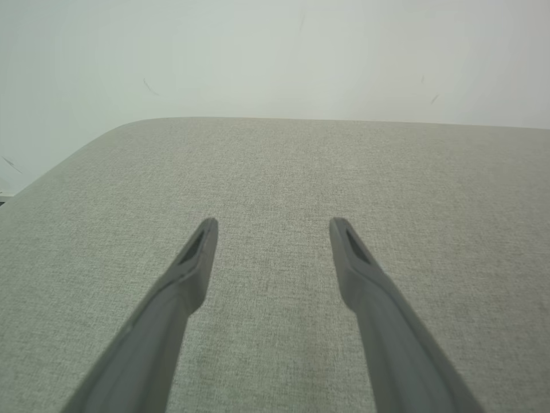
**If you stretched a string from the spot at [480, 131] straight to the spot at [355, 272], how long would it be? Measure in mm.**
448 millimetres

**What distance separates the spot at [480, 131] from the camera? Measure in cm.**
40.8 centimetres

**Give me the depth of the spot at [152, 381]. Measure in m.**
0.060 metres

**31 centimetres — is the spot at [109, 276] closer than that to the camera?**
yes

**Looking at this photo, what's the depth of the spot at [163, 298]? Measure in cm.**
7.6 centimetres

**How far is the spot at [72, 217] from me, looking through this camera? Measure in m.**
0.259 metres

